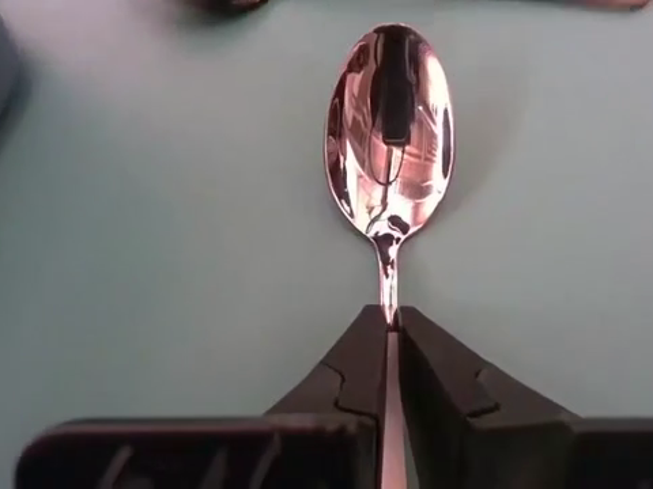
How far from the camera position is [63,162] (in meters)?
0.135

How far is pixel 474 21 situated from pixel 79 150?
5.00 inches

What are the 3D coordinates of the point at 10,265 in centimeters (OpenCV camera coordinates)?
(-8.8, 0.6, 12.6)

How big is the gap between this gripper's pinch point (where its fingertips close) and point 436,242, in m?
0.025

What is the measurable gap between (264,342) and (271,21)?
0.101 meters

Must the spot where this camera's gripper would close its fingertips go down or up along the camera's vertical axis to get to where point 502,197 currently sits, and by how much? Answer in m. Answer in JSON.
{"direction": "up", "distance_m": 0.033}

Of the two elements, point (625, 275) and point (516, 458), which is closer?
point (516, 458)

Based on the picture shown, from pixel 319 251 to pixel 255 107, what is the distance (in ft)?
0.163

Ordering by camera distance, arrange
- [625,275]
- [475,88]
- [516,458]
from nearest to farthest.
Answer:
[516,458] < [625,275] < [475,88]

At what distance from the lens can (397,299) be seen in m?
0.112

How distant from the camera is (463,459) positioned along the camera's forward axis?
0.059 m

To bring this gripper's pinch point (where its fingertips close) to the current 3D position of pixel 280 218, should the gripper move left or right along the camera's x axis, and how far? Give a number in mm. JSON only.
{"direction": "left", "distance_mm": 29}

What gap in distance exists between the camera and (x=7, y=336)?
0.120 m

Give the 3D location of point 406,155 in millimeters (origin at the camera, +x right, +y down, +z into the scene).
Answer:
(20, -23, 112)

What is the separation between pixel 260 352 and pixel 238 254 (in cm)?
2.7

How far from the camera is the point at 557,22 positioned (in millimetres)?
133

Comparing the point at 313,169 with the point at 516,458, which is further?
the point at 313,169

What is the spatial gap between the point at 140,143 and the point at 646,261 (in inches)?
5.67

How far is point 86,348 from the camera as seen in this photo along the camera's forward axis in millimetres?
117

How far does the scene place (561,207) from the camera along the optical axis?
0.115 metres

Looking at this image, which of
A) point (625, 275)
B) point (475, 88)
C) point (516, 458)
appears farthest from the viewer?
point (475, 88)

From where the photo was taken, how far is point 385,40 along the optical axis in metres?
0.111

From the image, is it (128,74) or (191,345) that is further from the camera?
(128,74)

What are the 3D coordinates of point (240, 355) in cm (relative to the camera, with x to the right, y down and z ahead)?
(-2.2, 2.8, 11.2)

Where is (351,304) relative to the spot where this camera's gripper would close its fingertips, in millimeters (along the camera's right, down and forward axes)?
(-10, -5, 4)

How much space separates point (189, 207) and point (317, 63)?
2.30 inches

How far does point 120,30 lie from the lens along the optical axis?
14.8 cm
